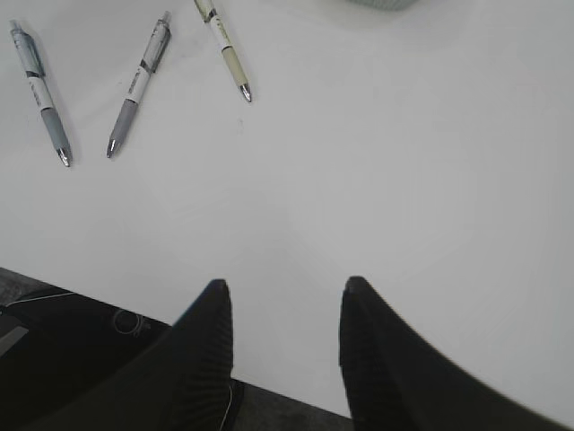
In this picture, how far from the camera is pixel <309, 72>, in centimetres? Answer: Depth: 42.4cm.
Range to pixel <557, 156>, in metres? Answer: 0.425m or so.
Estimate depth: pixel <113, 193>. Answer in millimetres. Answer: I'd say 395mm.
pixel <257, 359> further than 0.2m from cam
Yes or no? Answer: Yes.
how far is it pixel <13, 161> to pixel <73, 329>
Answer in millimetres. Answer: Straight line: 583mm.
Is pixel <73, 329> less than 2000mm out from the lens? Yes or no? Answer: Yes.
